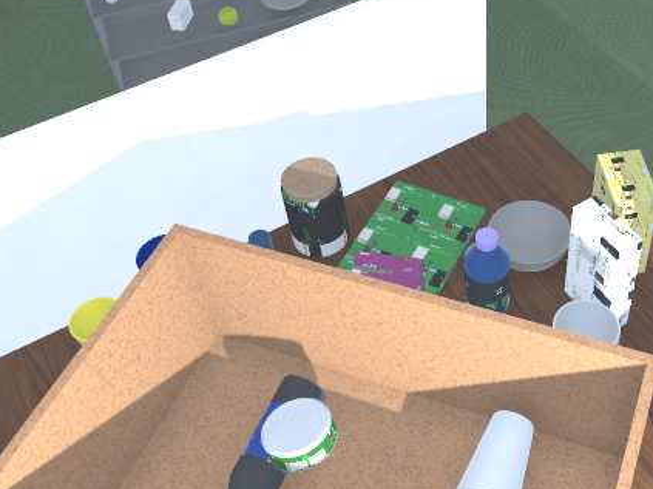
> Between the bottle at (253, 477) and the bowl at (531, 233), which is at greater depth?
the bowl
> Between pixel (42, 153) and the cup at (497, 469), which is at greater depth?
pixel (42, 153)
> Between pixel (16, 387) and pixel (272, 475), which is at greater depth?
pixel (16, 387)
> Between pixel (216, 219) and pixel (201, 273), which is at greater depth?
pixel (216, 219)
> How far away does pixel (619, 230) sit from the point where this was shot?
around 42.0 inches
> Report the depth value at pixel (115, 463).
around 44.2 inches
